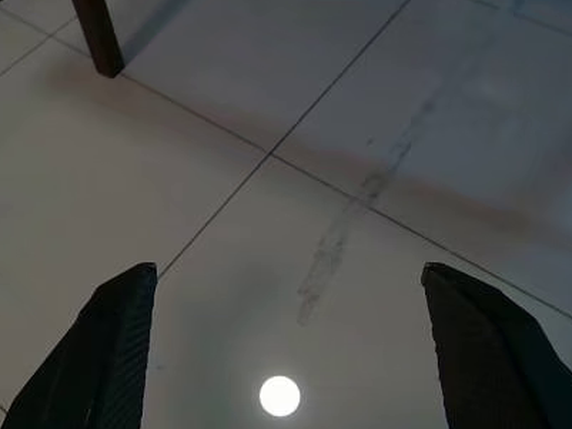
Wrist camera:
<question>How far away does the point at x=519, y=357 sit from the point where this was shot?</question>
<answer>8.4 cm</answer>
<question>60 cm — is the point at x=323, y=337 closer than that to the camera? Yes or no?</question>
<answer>no</answer>
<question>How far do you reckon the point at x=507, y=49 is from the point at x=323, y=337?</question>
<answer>63.8 cm</answer>
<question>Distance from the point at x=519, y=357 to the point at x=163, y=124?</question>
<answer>94.7 cm</answer>
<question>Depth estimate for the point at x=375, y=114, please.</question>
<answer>99.3 cm</answer>
